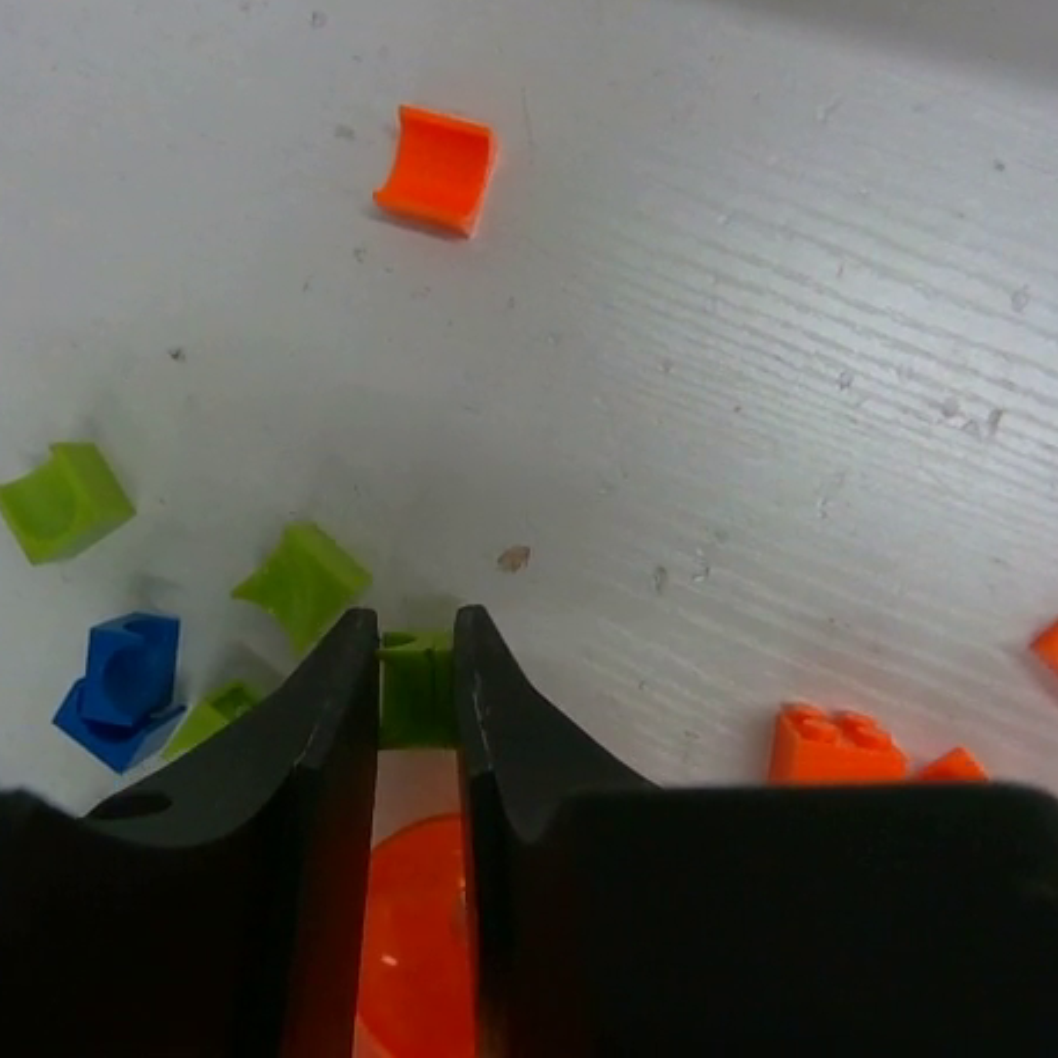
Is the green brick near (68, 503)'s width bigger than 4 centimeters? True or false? False
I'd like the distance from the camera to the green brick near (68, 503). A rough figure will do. 16 centimeters
